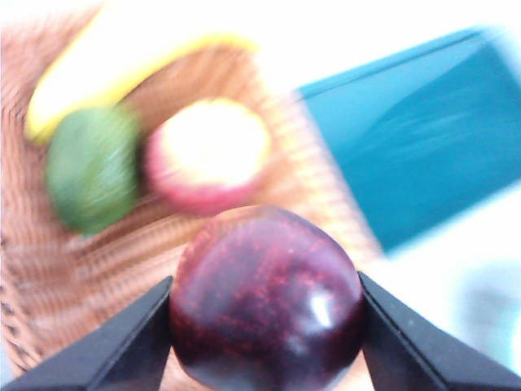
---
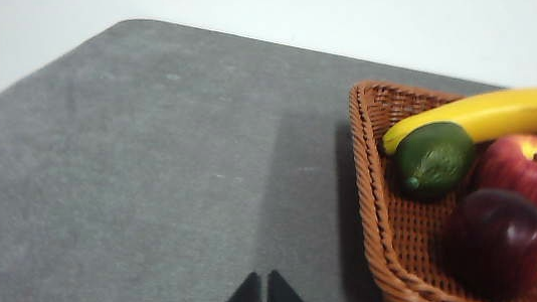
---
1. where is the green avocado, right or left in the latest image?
Right
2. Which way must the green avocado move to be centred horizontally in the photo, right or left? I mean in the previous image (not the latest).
Right
